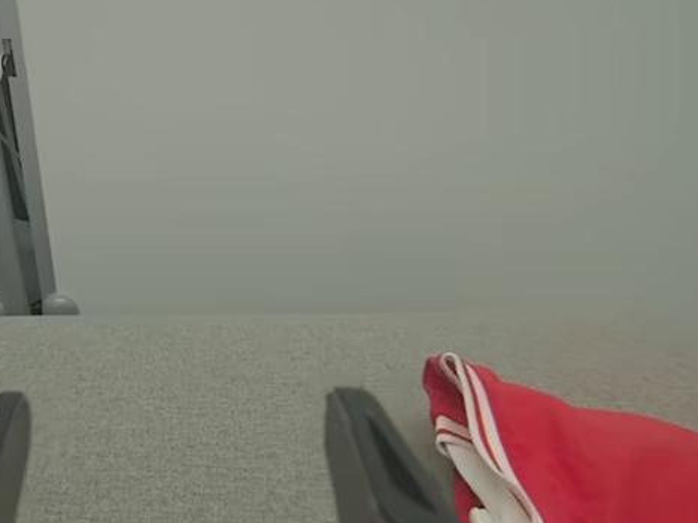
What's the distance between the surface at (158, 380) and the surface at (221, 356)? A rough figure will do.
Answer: They're about 5 centimeters apart.
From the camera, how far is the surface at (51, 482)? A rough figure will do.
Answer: The camera is 30 centimeters from the surface at (51, 482).
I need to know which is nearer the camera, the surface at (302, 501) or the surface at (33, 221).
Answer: The surface at (302, 501), by the look of it.
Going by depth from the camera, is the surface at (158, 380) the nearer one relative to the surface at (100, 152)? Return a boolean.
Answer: true
